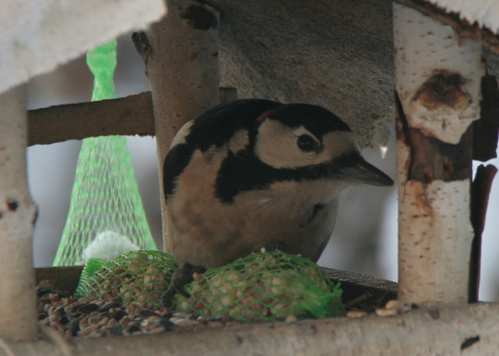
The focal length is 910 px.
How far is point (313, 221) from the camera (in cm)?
54.5
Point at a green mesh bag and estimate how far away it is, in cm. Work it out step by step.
Pixel: (103, 188)
Endpoints: (101, 258), (109, 42)
Apparent size = sqrt((109 - 101)**2 + (258 - 42)**2) = 216 px
Physical size ~ 17.4 cm
Depth = focal length * physical size / apparent size = 910 * 17.4 / 216 = 73.3 cm
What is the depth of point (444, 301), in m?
0.44
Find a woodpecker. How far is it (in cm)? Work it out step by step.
Pixel: (259, 181)
Endpoints: (167, 213), (357, 147)
Apparent size = sqrt((357 - 167)**2 + (213 - 147)**2) = 201 px
Physical size ~ 11.7 cm
Depth = focal length * physical size / apparent size = 910 * 11.7 / 201 = 53.0 cm
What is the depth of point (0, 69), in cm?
32.6
